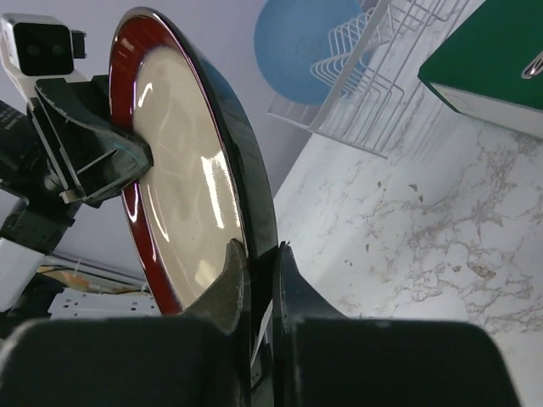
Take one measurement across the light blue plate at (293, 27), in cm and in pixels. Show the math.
True size ≈ 13.2 cm
Edges: (257, 23), (329, 52)
Size in pixels = sqrt((329 - 257)^2 + (52 - 23)^2) = 78 px
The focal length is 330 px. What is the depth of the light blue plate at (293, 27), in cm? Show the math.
Distance = focal length * true size / size in pixels = 330 * 13.2 / 78 = 55.8 cm
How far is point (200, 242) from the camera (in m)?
0.200
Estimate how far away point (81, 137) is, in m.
0.263
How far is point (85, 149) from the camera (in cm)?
26.3
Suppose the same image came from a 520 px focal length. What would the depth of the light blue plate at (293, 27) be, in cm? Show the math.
Distance = focal length * true size / size in pixels = 520 * 13.2 / 78 = 88.0 cm
